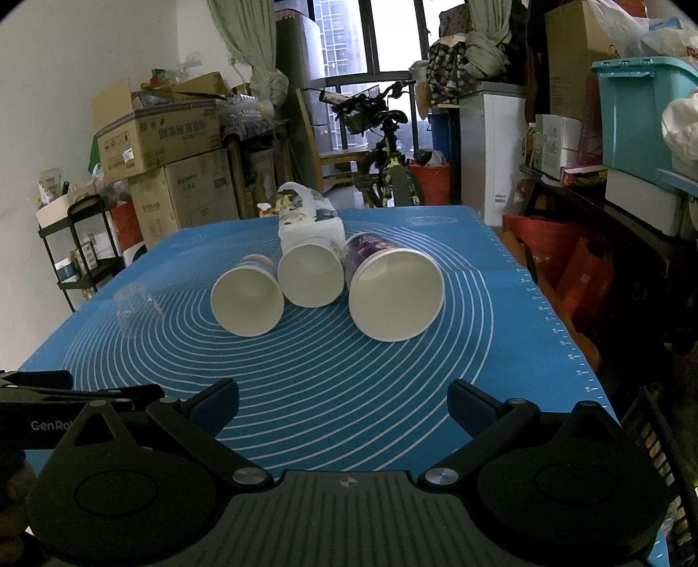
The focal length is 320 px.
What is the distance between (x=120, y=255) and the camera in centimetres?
108.5

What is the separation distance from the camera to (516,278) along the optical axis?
0.352 metres

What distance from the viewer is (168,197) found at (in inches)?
39.43

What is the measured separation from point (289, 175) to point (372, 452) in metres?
2.109

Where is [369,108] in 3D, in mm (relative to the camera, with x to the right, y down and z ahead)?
(112, -978, 1394)

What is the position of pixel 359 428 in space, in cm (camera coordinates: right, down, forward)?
(0.8, 8.0, 20.6)

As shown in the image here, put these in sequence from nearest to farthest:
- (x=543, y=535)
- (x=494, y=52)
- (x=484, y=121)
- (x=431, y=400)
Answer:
(x=543, y=535), (x=431, y=400), (x=484, y=121), (x=494, y=52)

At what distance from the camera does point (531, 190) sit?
3.537 feet

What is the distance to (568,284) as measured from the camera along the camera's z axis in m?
0.721

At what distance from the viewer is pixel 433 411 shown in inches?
8.25

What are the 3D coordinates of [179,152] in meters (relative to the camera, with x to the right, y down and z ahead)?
(-0.621, -0.575, 1.002)

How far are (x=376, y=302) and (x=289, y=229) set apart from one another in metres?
0.221

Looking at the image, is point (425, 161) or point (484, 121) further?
point (425, 161)

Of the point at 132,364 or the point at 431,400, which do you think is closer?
the point at 431,400

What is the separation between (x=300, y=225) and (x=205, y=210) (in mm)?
952

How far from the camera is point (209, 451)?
64mm

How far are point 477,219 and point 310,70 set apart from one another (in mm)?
2497

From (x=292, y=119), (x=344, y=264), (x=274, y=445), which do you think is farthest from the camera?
(x=292, y=119)

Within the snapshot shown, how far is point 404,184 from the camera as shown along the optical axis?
0.844 meters

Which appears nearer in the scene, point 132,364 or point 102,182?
point 132,364

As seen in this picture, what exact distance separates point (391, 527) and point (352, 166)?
10.703ft

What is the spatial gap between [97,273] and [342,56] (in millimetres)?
2929

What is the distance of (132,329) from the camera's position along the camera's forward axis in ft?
1.119
